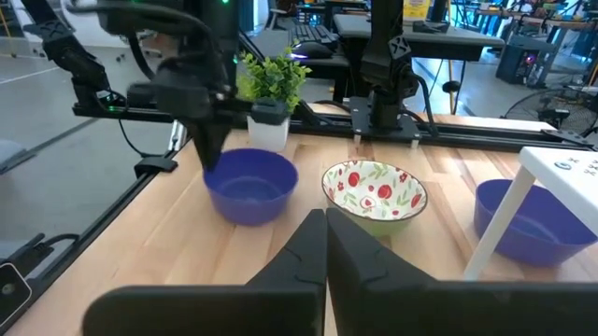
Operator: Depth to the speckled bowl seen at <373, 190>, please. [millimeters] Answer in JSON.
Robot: {"estimate_mm": 399}
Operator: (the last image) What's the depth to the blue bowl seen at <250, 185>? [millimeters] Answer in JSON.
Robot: {"estimate_mm": 436}
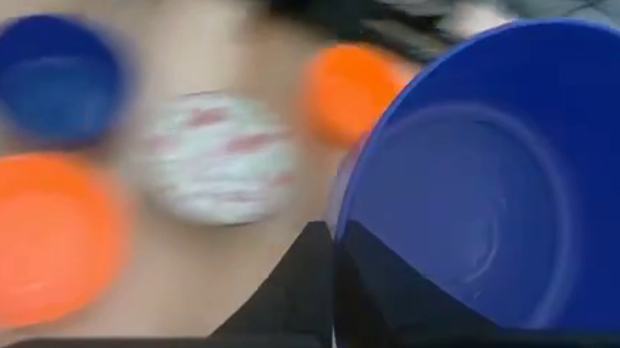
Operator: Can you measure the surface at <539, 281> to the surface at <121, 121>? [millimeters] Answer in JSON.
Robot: {"estimate_mm": 357}
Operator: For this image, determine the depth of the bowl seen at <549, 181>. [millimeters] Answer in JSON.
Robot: {"estimate_mm": 162}
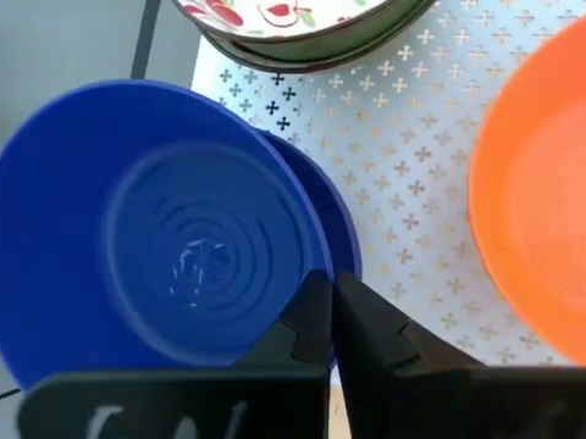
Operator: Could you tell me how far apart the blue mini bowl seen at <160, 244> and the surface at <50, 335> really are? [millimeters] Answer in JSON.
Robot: {"estimate_mm": 49}
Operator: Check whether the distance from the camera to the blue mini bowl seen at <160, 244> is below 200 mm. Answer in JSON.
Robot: {"estimate": true}
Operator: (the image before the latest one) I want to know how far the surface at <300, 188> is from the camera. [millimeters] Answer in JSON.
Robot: {"estimate_mm": 460}
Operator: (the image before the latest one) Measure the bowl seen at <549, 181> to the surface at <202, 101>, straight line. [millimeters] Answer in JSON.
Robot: {"estimate_mm": 300}
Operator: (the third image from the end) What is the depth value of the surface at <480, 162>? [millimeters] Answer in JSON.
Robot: {"estimate_mm": 517}
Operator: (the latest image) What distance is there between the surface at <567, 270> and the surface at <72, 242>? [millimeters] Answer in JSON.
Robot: {"estimate_mm": 190}
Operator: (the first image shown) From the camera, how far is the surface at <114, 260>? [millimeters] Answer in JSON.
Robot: {"estimate_mm": 312}
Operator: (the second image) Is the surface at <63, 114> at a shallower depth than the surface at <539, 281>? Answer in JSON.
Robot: {"estimate": false}
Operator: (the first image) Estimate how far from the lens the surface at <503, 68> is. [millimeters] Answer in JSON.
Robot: {"estimate_mm": 3969}
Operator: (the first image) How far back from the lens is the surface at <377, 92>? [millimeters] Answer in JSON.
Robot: {"estimate_mm": 549}
